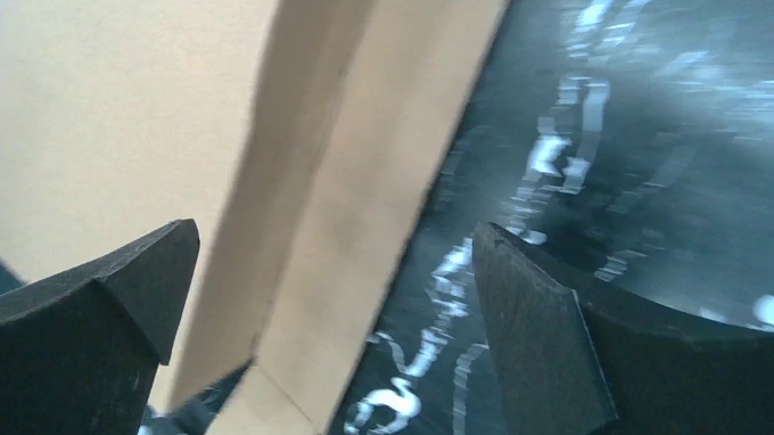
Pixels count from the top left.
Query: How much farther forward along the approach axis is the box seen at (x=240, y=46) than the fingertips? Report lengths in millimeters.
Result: 71 mm.
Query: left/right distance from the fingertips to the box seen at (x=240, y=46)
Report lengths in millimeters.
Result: Left: 34 mm.
